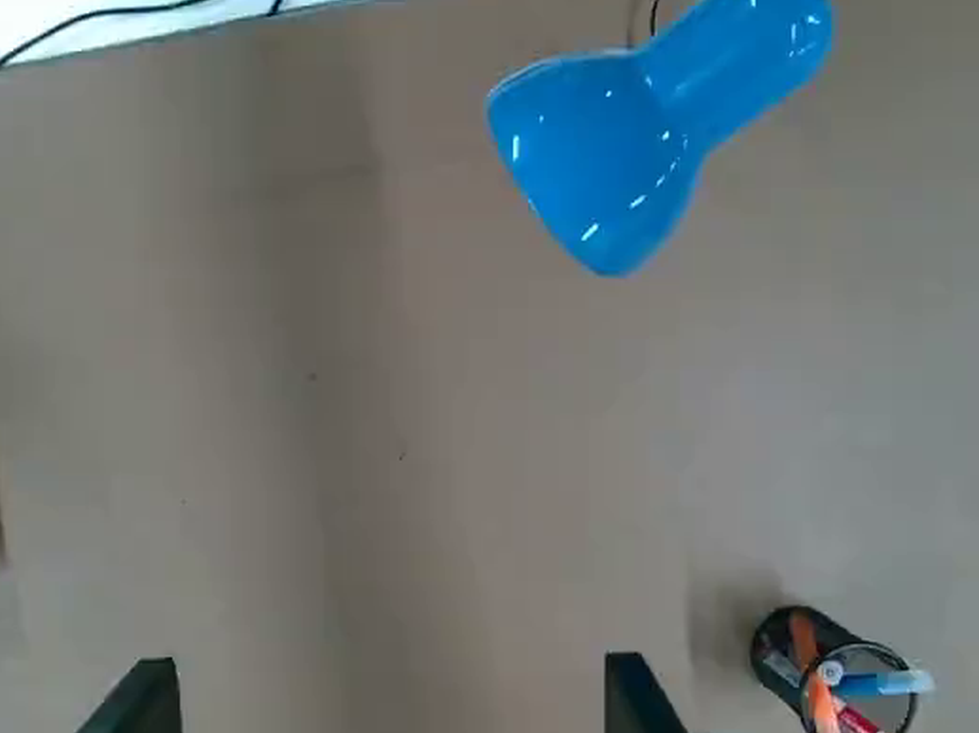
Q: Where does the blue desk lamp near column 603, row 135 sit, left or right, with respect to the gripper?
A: right
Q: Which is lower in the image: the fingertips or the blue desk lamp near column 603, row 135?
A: the fingertips
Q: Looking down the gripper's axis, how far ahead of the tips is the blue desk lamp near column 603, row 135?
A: 17.0 centimeters
